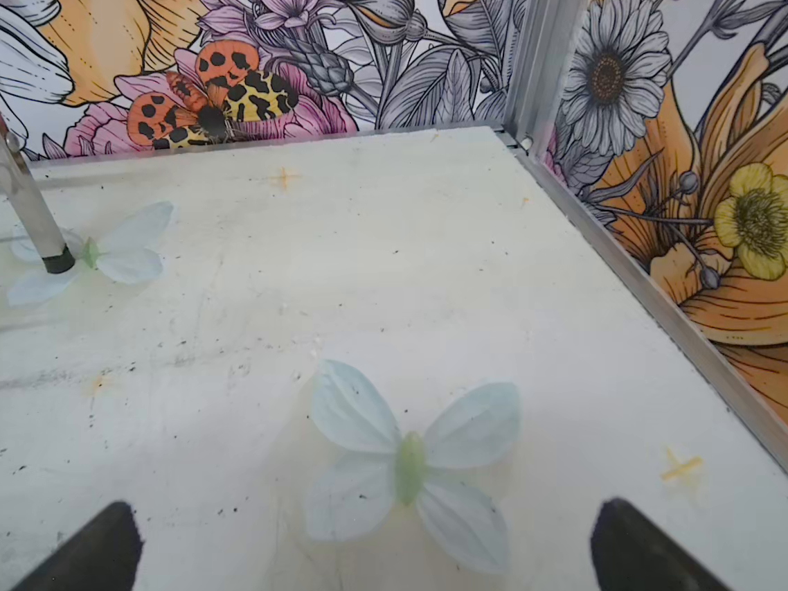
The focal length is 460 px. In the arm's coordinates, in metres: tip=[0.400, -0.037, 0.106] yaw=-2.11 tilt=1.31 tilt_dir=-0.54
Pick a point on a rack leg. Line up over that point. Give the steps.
Rack leg: at (32, 210)
Spot straight below the gripper: below the image
Error right in the image ≈ -0.188 m
Error up in the image ≈ 0.184 m
Image right, in the arm's axes = (cos(yaw), sin(yaw)) = (cos(-2.11), sin(-2.11)) = (-0.513, -0.858)
Image up, in the arm's axes = (-sin(yaw), cos(yaw)) = (0.858, -0.513)
Move = error right × image right + error up × image up = -0.188 × (-0.513, -0.858) + 0.184 × (0.858, -0.513) = (0.254, 0.067) m
Goal = tip + move = (0.400, -0.037) + (0.254, 0.067) = (0.654, 0.030) m
Distance to move = √(0.254² + 0.067²) = 0.263 m
Lined up already (within 0.02 m)? 0.263 ≥ 0.02, so no
